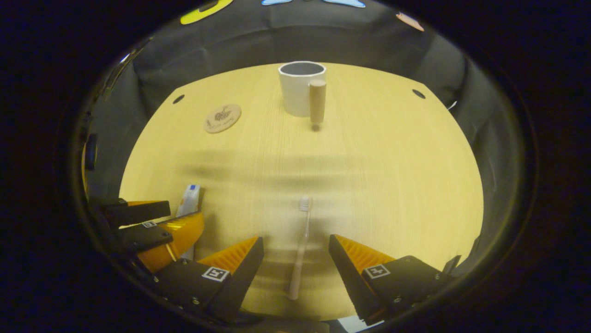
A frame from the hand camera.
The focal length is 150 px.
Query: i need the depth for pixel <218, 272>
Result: Pixel <218, 272> sits about 62 millimetres away.
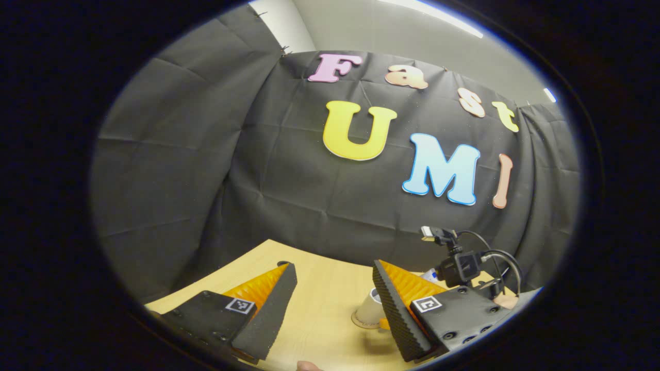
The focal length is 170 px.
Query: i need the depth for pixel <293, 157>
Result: Pixel <293, 157> sits about 795 millimetres away.
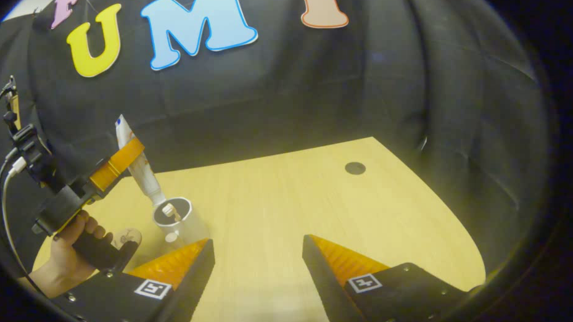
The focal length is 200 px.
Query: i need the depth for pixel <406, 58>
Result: Pixel <406, 58> sits about 501 millimetres away.
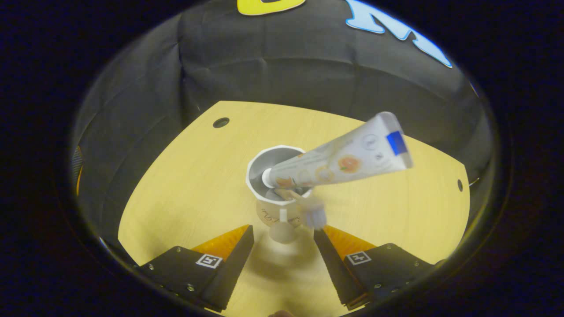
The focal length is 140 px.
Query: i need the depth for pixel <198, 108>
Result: Pixel <198, 108> sits about 605 millimetres away.
